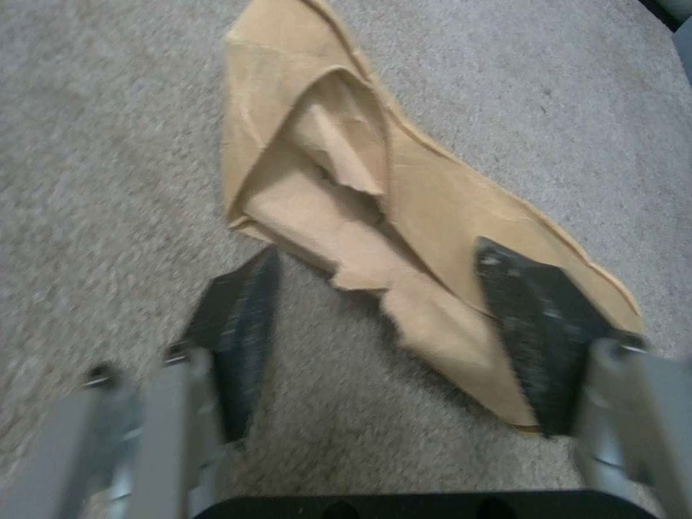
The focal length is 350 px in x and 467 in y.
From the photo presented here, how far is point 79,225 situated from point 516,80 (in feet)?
0.96

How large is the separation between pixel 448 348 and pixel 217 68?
0.14 m

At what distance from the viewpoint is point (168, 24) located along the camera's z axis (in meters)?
0.16

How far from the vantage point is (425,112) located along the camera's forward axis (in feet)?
0.71

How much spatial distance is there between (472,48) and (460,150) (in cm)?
8.4

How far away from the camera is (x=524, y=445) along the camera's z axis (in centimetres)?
16.7

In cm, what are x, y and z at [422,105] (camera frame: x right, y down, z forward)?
(4.7, -7.1, 21.7)

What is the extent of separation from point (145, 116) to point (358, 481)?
0.14 metres

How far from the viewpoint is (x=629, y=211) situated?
11.14 inches

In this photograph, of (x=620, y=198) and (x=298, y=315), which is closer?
(x=298, y=315)

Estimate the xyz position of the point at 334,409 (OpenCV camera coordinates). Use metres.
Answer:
(-0.004, 0.045, 0.137)

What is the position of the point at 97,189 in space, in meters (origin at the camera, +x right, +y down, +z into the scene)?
(-0.092, -0.019, 0.128)

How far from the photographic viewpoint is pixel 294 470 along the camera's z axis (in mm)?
125

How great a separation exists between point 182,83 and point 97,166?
46mm

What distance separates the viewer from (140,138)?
141 mm

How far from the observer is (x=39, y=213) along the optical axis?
0.12m

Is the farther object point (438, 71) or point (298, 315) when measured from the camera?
point (438, 71)

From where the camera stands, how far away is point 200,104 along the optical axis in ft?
0.51

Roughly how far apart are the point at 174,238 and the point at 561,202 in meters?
0.25

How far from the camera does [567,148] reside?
27.4cm

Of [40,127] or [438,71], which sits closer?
[40,127]
